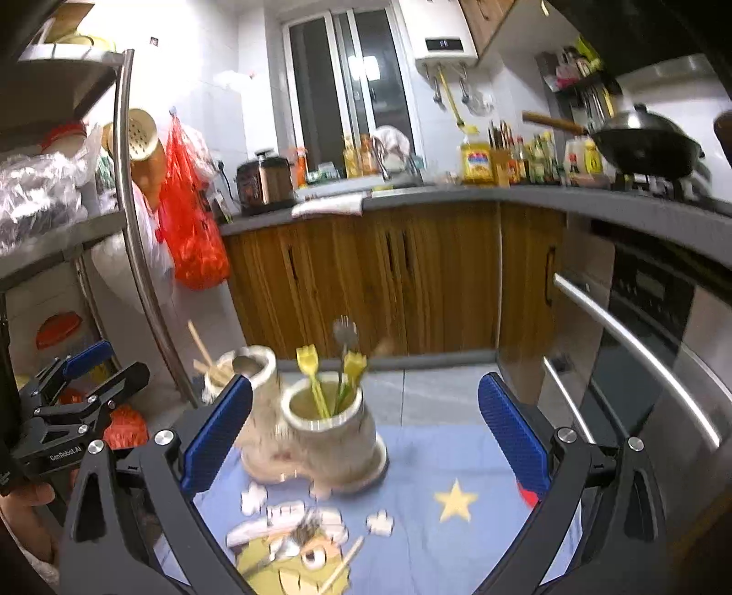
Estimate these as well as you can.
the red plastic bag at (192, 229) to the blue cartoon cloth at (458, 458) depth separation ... 57 cm.
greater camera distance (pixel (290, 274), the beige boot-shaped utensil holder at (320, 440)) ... Pixel (290, 274).
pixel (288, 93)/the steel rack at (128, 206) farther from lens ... Pixel (288, 93).
